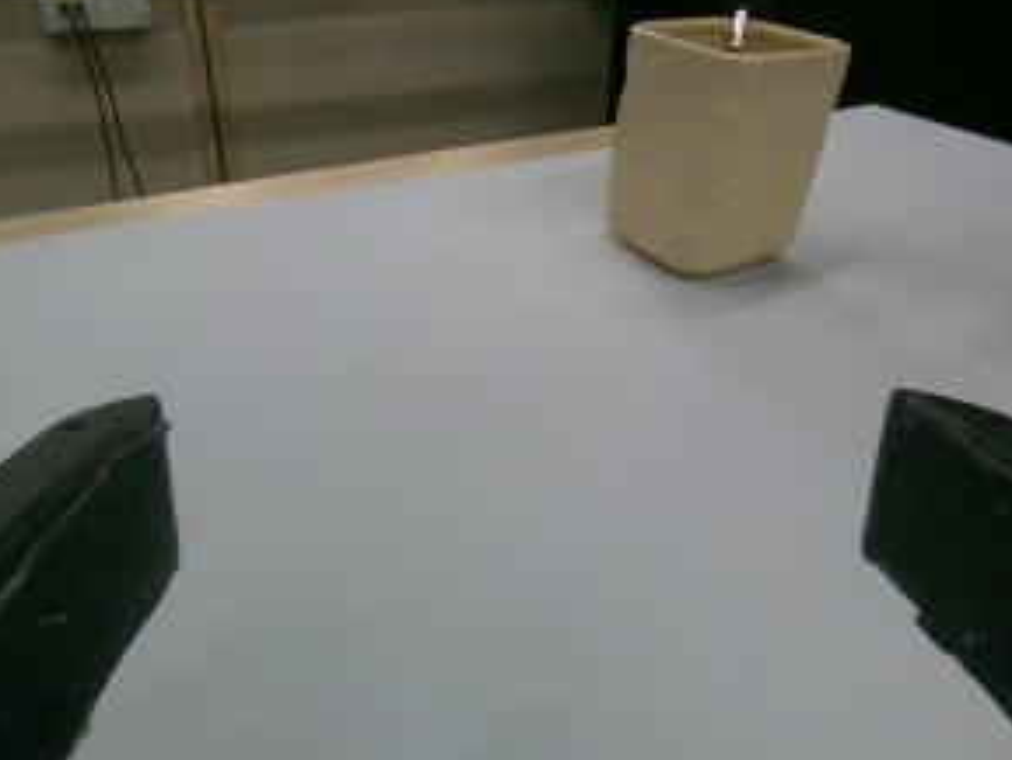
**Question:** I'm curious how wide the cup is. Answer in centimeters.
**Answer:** around 9.6 cm

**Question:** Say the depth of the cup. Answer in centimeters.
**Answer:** around 33.4 cm

